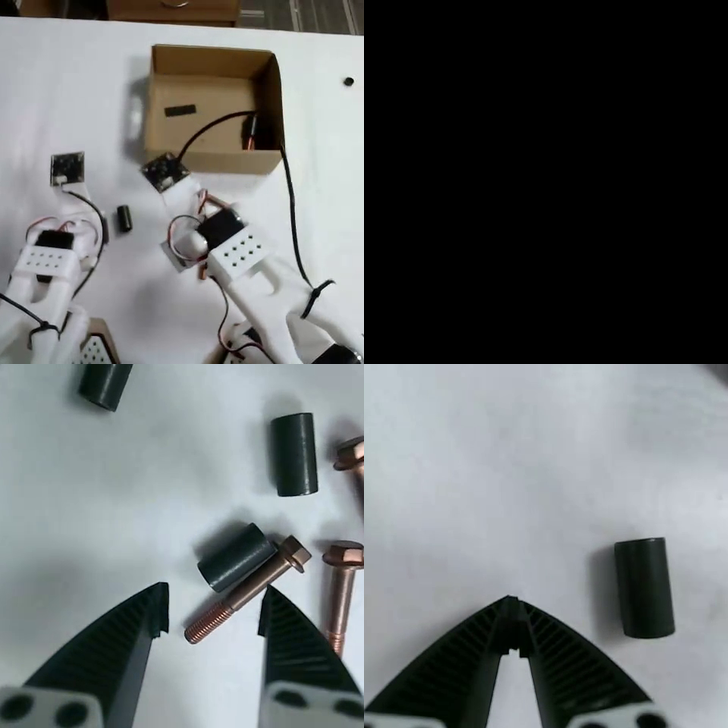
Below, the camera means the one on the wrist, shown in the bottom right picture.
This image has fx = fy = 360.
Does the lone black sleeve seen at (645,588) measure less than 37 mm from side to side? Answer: yep
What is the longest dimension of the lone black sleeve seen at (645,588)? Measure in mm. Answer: 35
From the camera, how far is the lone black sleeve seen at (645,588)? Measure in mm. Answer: 127
